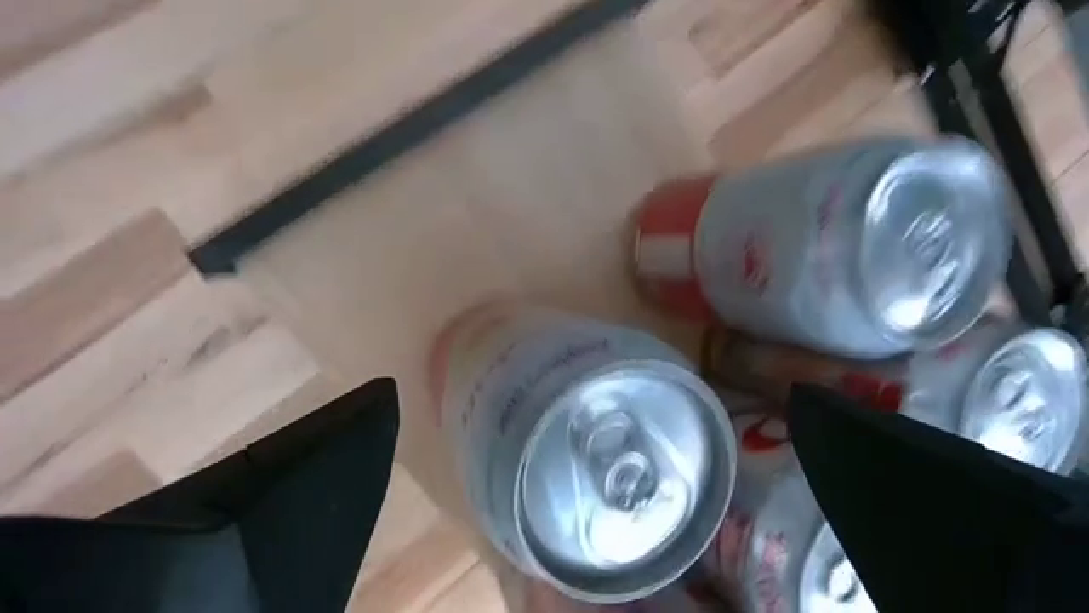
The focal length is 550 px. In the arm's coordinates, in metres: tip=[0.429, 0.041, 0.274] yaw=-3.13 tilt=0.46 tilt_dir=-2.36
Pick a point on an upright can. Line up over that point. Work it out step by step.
Upright can: at (606, 458)
Where the gripper would land: (588, 390)
Error right in the picture: about 0.005 m
Error up in the picture: about -0.016 m
Picture right, in the arm's axes = (cos(yaw), sin(yaw)) = (cos(-3.13), sin(-3.13)) = (-1.000, -0.012)
Picture up, in the arm's axes = (-sin(yaw), cos(yaw)) = (0.012, -1.000)
Move = error right * picture right + error up * picture up = 0.005 * (-1.000, -0.012) + (-0.016) * (0.012, -1.000) = (-0.005, 0.016) m
Target = tip + move = (0.429, 0.041) + (-0.005, 0.016) = (0.424, 0.057) m
Distance to move = sqrt((-0.005)^2 + 0.016^2) = 0.017 m
Lined up already (within 0.02 m)? 0.017 < 0.02, so yes
